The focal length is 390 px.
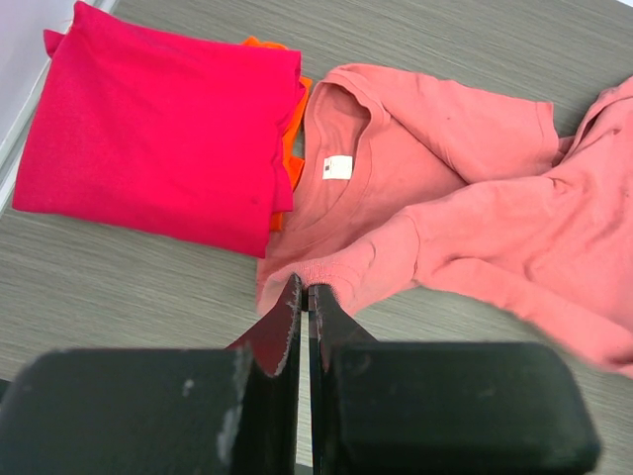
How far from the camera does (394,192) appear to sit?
428 millimetres

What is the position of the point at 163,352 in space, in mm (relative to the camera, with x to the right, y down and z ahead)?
(-14, 10, 34)

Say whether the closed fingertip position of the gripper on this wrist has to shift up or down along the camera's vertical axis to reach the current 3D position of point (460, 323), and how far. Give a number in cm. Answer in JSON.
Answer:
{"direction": "down", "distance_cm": 7.0}

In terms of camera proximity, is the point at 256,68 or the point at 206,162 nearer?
the point at 206,162

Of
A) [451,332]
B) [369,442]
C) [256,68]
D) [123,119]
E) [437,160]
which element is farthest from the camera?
[437,160]

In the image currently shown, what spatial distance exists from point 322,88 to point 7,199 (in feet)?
1.096

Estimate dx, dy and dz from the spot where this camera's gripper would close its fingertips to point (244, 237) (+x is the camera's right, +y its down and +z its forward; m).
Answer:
(-0.060, -0.021, 0.189)

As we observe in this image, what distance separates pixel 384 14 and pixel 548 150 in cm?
26.4

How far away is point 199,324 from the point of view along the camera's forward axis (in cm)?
36.9

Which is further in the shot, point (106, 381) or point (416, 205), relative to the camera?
point (416, 205)

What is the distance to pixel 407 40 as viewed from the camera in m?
0.478

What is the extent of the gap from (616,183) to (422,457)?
23.23 inches

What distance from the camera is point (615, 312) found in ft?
1.433

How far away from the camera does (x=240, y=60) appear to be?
376 millimetres

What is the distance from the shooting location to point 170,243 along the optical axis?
0.380 metres

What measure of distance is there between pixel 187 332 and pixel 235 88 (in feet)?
0.776

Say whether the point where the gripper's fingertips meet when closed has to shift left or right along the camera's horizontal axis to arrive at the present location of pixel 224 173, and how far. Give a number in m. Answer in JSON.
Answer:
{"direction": "left", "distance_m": 0.079}

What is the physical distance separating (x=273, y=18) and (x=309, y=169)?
0.646 ft

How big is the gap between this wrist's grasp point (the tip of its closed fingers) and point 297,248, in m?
0.243

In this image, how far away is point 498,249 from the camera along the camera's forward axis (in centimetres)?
41.3

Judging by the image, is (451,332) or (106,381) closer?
(106,381)

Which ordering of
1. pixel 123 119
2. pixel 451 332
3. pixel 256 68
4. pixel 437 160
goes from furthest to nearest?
pixel 437 160 > pixel 451 332 > pixel 256 68 > pixel 123 119

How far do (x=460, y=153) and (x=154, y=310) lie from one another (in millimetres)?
368

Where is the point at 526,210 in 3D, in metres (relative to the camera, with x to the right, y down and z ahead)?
(0.224, -0.031, 0.413)

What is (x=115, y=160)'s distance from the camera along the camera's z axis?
0.321 meters

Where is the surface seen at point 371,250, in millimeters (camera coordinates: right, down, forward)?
(45, 9, 323)

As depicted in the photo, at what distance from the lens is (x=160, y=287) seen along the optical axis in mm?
370
